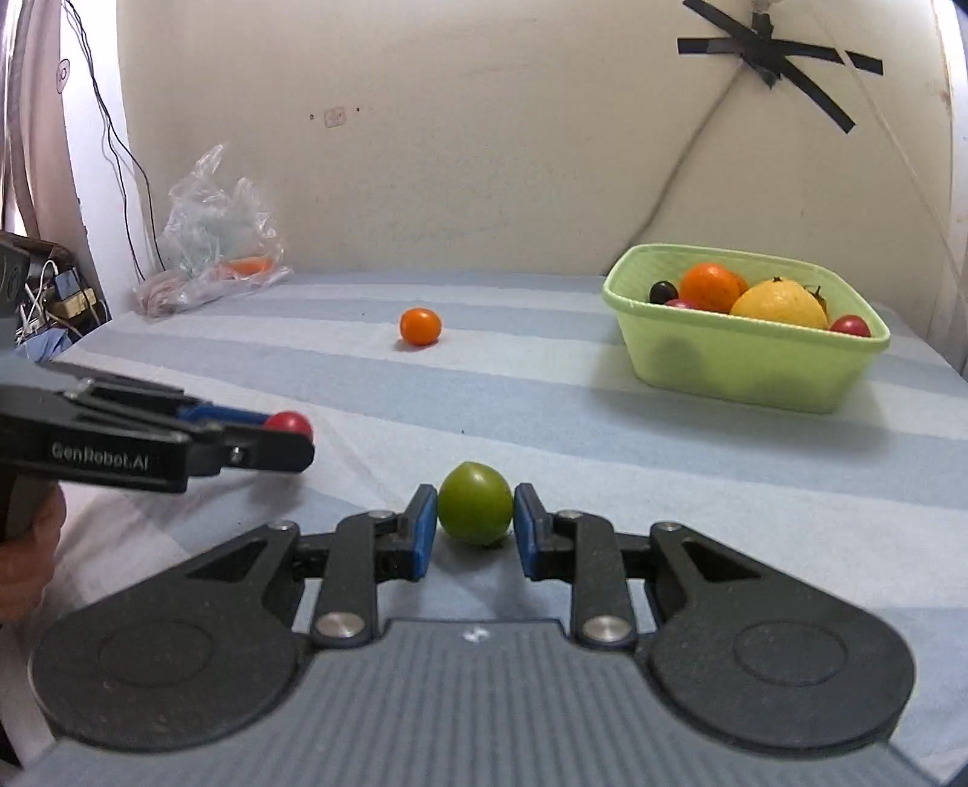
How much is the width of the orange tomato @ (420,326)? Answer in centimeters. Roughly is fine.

3 centimeters.

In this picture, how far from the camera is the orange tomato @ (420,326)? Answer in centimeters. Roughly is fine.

32 centimeters.

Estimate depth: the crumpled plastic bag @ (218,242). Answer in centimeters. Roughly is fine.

60 centimeters.

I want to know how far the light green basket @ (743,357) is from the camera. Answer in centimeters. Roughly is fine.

20 centimeters.

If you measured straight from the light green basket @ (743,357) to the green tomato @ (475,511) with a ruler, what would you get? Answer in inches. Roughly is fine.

6 inches.

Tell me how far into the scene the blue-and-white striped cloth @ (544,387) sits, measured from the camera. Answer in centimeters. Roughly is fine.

26 centimeters.

